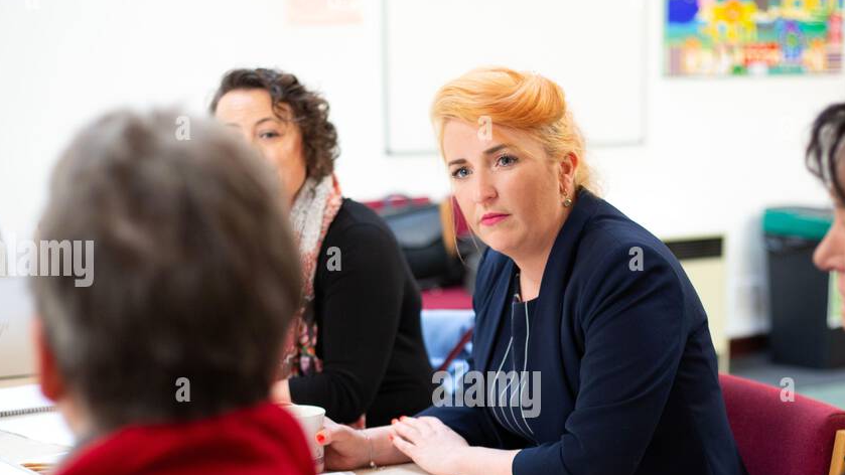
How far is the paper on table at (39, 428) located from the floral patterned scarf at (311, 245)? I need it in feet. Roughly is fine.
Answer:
3 feet
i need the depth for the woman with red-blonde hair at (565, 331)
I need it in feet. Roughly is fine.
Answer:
13 feet
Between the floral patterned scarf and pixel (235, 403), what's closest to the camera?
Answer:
pixel (235, 403)
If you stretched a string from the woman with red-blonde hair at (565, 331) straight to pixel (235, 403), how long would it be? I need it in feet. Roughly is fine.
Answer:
5 feet
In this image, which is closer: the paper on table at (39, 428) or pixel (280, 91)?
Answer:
the paper on table at (39, 428)
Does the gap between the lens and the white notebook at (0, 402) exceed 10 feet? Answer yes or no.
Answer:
yes
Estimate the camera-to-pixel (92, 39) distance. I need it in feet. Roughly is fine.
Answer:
22 feet
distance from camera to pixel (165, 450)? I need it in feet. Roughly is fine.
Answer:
8 feet
